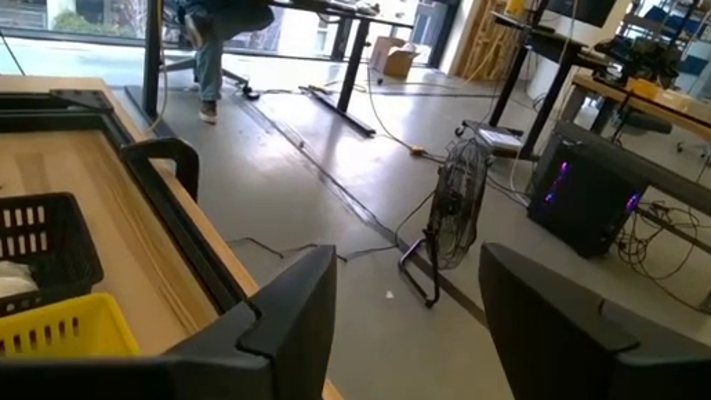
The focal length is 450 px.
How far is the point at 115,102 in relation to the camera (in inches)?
24.18

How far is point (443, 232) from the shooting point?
1777mm

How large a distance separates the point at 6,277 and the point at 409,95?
13.650 feet

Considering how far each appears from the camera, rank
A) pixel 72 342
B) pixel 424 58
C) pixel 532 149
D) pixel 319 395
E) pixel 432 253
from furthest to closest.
pixel 424 58 → pixel 532 149 → pixel 432 253 → pixel 72 342 → pixel 319 395

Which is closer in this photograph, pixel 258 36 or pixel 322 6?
pixel 322 6

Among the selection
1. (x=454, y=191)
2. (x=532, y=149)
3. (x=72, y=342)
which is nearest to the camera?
(x=72, y=342)

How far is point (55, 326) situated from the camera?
270 millimetres

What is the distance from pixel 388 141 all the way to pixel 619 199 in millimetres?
1503

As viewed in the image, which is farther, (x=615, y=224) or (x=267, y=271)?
(x=615, y=224)

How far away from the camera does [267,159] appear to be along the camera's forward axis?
246.9 cm

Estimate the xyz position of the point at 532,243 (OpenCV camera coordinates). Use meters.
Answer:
(0.960, 0.234, 2.392)

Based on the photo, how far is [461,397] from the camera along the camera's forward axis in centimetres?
141.5

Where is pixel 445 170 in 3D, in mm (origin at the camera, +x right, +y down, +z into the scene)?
(361, -120, 1772)

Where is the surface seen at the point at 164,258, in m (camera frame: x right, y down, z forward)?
(-0.170, 0.052, 0.408)

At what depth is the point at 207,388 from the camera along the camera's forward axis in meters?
0.042

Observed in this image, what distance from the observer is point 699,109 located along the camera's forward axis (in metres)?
2.194

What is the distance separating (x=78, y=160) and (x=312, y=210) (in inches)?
64.73

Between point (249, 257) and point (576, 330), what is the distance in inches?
68.95

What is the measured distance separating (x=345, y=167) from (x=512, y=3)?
177.6cm

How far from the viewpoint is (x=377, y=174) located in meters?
2.654

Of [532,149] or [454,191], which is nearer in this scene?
[454,191]

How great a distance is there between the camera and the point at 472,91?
5078 mm

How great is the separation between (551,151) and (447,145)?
0.874 m
